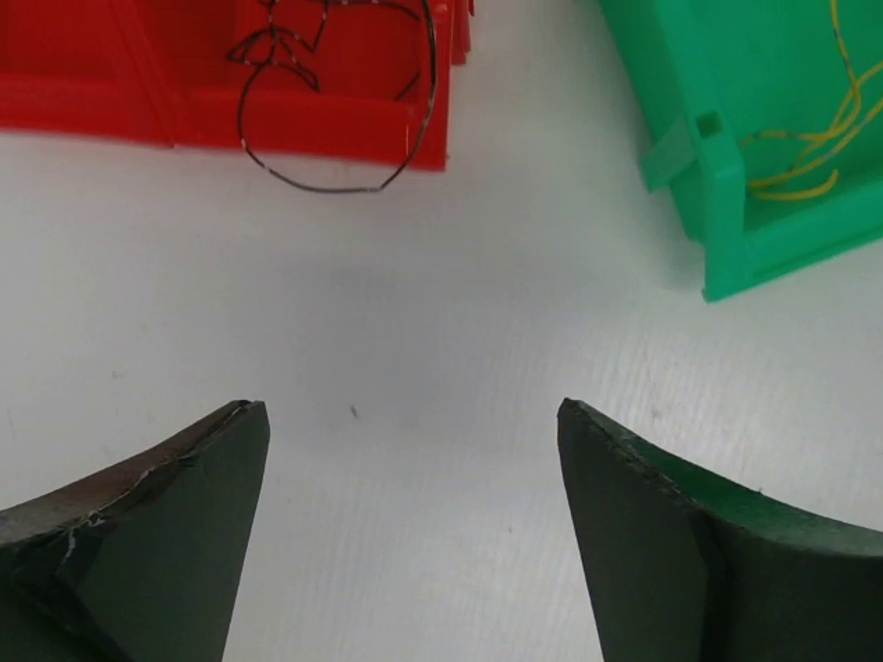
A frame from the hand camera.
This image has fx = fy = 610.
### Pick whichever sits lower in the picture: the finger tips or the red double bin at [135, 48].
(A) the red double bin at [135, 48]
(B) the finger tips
B

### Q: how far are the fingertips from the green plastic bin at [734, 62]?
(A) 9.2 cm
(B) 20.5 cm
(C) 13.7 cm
B

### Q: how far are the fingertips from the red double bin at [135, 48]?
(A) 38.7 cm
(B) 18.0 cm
B

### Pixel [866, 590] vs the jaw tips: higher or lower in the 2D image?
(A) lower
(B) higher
A

